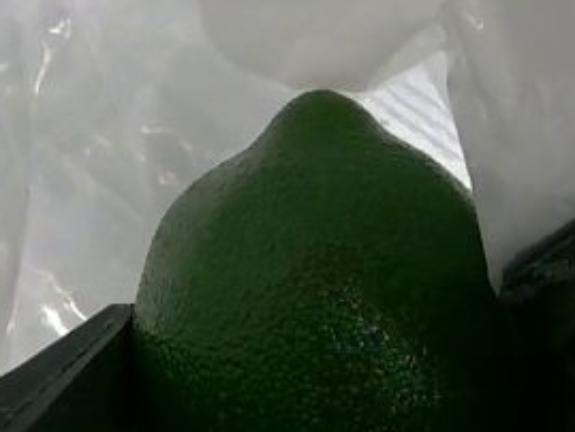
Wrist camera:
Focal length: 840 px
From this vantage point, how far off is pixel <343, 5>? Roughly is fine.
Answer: That's 27 cm.
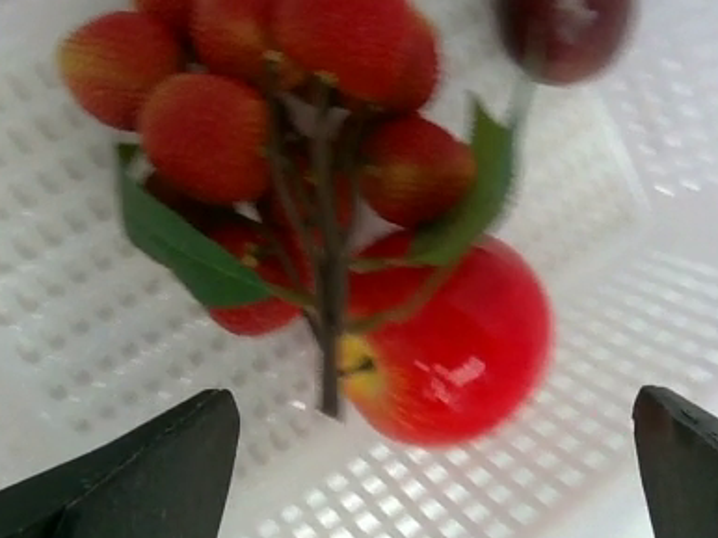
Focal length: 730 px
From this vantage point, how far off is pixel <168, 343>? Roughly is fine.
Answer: That's 28 cm.
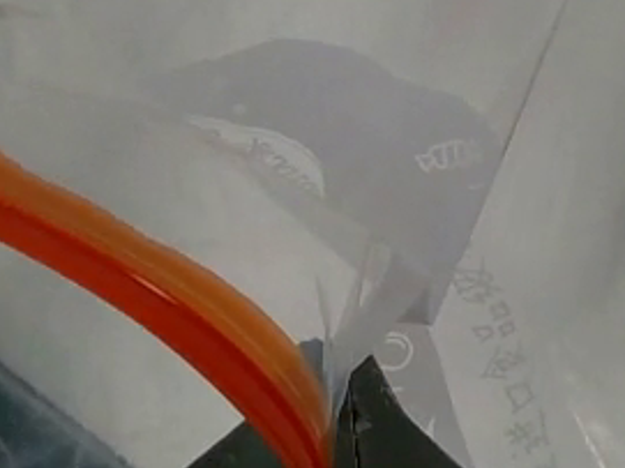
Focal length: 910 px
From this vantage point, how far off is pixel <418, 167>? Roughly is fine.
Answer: That's 35 cm.
